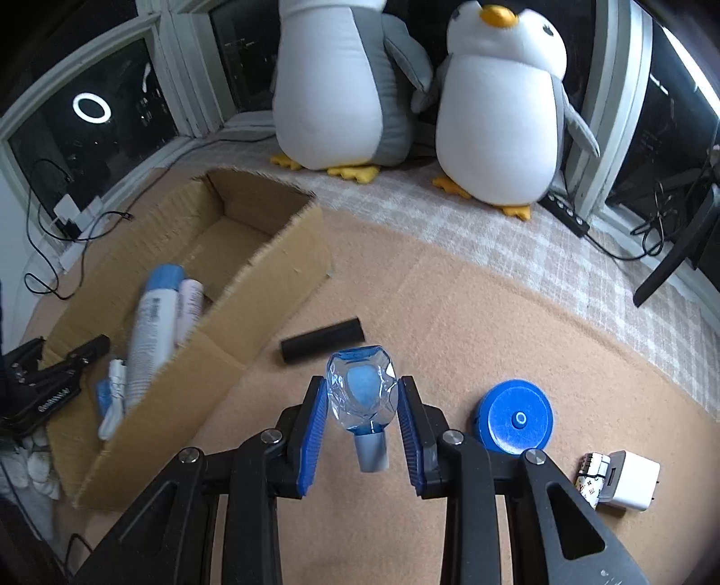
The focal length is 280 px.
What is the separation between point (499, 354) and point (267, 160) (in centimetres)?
37.1

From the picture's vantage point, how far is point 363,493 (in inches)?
5.06

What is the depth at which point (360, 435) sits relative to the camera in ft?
0.34

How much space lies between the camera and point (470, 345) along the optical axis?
0.550 ft

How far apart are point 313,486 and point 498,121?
0.28m

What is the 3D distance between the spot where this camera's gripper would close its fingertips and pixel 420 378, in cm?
4.7

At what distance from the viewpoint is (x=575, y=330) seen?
0.535 feet

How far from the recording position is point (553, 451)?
12.4cm

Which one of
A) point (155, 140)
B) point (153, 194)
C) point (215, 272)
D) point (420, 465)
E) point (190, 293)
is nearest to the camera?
point (420, 465)

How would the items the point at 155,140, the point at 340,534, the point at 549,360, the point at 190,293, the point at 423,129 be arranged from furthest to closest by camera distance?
1. the point at 155,140
2. the point at 423,129
3. the point at 190,293
4. the point at 549,360
5. the point at 340,534

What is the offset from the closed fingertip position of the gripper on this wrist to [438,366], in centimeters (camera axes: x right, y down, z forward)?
(4.6, -0.4, 3.4)

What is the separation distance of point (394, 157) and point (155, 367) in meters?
0.29

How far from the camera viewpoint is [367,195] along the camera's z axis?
260mm

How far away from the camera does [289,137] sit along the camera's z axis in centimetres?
26.1

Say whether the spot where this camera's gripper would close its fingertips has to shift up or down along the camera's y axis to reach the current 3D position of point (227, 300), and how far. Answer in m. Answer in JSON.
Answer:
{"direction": "up", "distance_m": 0.043}

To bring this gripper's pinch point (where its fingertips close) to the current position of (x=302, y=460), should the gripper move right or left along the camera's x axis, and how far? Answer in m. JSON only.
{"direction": "left", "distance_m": 0.018}

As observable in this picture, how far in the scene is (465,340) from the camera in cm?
17.0

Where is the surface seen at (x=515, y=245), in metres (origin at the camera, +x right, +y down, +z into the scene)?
(0.135, -0.059, 0.212)

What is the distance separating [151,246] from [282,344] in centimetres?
18.0

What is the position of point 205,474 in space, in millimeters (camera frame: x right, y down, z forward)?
(-45, 46, 61)

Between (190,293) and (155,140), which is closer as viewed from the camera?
(190,293)

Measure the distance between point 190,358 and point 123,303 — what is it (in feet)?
0.56

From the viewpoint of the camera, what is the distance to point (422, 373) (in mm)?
162

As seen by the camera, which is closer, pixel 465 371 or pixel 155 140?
pixel 465 371

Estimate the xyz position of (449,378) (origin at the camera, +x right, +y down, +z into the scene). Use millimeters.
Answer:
(53, 39, 158)

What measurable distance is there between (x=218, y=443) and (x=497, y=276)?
22.8cm

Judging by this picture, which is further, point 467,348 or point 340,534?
point 467,348
